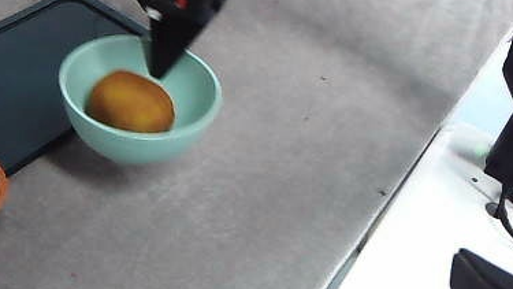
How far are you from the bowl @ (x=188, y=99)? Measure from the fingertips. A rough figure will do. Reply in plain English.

The bowl @ (x=188, y=99) lies roughly 43 centimeters from the fingertips.

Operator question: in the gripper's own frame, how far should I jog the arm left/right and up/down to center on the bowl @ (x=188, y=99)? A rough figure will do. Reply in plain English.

The in-plane displacement from the gripper axis to the bowl @ (x=188, y=99) amounts to 3 centimeters to the left and 10 centimeters down.

